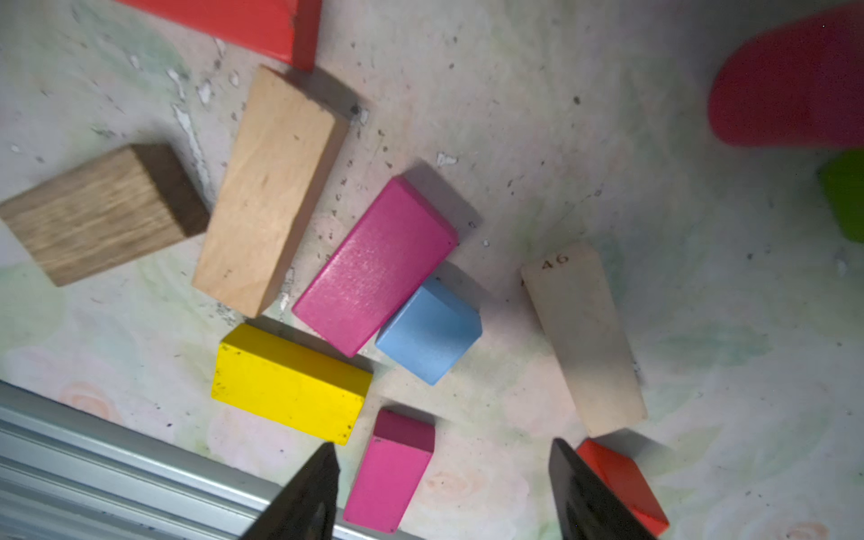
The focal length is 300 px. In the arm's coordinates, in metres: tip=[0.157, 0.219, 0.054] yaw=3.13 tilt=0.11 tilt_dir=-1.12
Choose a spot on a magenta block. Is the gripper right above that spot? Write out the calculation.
Magenta block: at (400, 240)
Spot straight below the gripper: (443, 366)
Error right in the image ≈ -0.014 m
Error up in the image ≈ 0.058 m
Image right, in the arm's axes = (cos(yaw), sin(yaw)) = (cos(3.13), sin(3.13)) = (-1.000, 0.012)
Image up, in the arm's axes = (-sin(yaw), cos(yaw)) = (-0.012, -1.000)
Move = error right * image right + error up * image up = -0.014 * (-1.000, 0.012) + 0.058 * (-0.012, -1.000) = (0.013, -0.058) m
Target = tip + move = (0.157, 0.219) + (0.013, -0.058) = (0.170, 0.161) m
Distance to move = sqrt(0.013^2 + (-0.058)^2) = 0.059 m
Lined up (within 0.02 m)? 0.059 >= 0.02, so no
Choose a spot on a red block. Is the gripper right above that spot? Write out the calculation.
Red block: at (616, 469)
Spot straight below the gripper: (443, 366)
Error right in the image ≈ 0.078 m
Error up in the image ≈ -0.042 m
Image right, in the arm's axes = (cos(yaw), sin(yaw)) = (cos(3.13), sin(3.13)) = (-1.000, 0.012)
Image up, in the arm's axes = (-sin(yaw), cos(yaw)) = (-0.012, -1.000)
Move = error right * image right + error up * image up = 0.078 * (-1.000, 0.012) + (-0.042) * (-0.012, -1.000) = (-0.077, 0.043) m
Target = tip + move = (0.157, 0.219) + (-0.077, 0.043) = (0.080, 0.262) m
Distance to move = sqrt((-0.077)^2 + 0.043^2) = 0.088 m
Lined up (within 0.02 m)? 0.088 >= 0.02, so no
